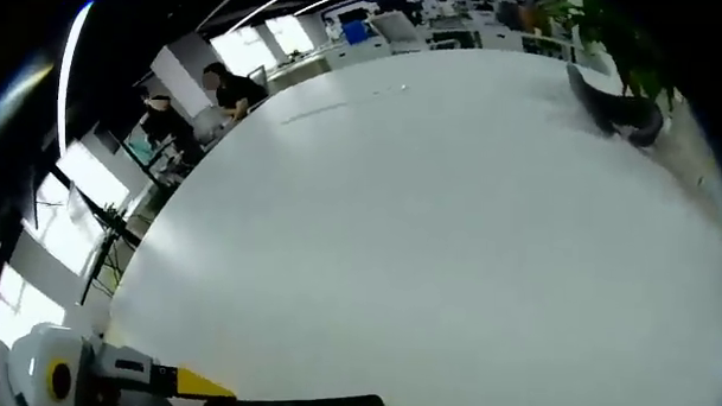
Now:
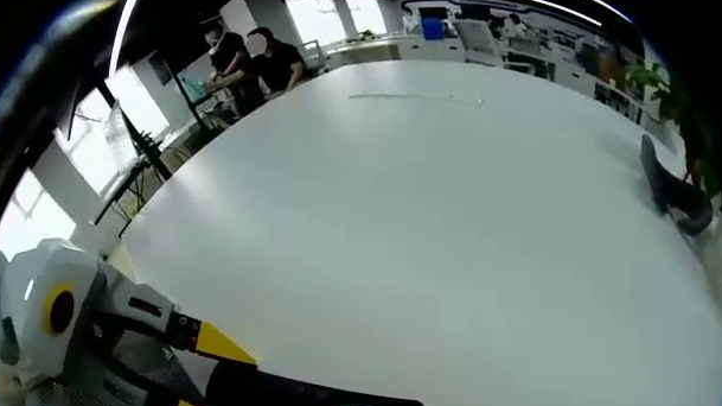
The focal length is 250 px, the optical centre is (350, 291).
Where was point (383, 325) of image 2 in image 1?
[346, 333]
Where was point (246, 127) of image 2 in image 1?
[198, 176]
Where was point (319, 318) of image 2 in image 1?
[287, 341]
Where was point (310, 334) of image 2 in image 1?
[281, 358]
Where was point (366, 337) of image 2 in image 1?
[332, 348]
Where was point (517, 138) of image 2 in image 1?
[450, 112]
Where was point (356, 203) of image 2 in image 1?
[303, 223]
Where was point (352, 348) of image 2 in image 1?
[321, 362]
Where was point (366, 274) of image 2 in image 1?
[322, 288]
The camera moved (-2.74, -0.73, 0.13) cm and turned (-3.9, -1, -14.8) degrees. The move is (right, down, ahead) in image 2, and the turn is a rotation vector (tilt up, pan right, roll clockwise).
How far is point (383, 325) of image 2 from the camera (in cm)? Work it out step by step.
In image 1: (346, 333)
Lens distortion: small
Corrected for the turn = (346, 333) rotated by (3.9, 1, 14.8) degrees = (342, 314)
Disparity in x = 342 − 383 = -41 px
Pixels from centre = 342 − 350 = -8 px
Depth = (focal length × move right − pixels from centre × move ahead) ÷ disparity = (250 × (-2.74) − (-8) × 0.13) ÷ (-41) = (-685 − (-1.04)) ÷ (-41) = -683.96 ÷ (-41) = 16.7 cm
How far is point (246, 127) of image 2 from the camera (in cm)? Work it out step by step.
In image 1: (198, 176)
Lens distortion: too large to triangulate
Depth ≈ 55.8 cm
